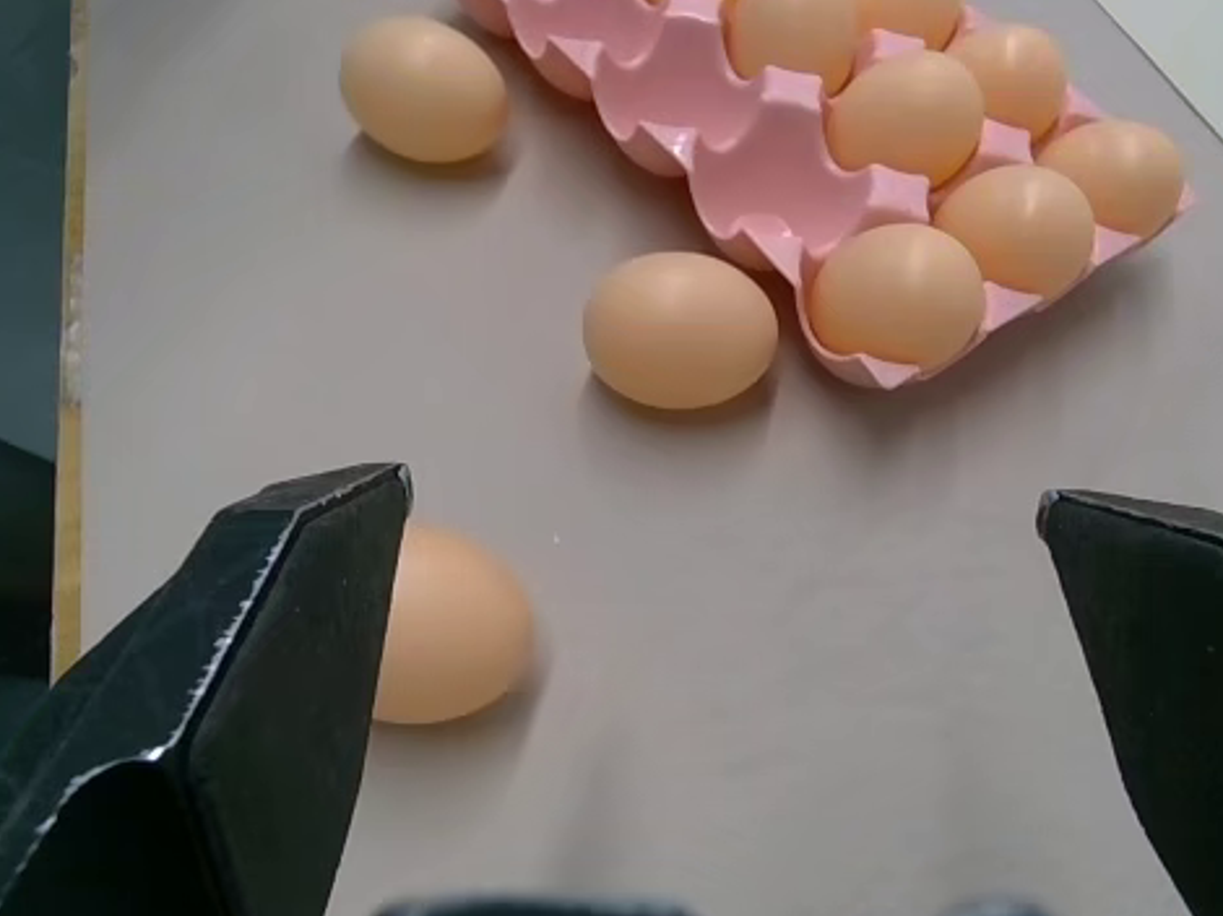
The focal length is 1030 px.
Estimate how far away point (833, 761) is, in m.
0.211
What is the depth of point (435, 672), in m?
0.185
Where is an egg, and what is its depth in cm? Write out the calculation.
Location: (677, 326)
Opposite edges: (584, 331), (776, 331)
Span in the image = 776 - 584 = 192 px
Physical span: about 4.7 cm
Distance from the camera = focal length * physical span / span in the image = 1030 * 4.7 / 192 = 25.2 cm
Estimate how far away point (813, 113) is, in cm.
28.9
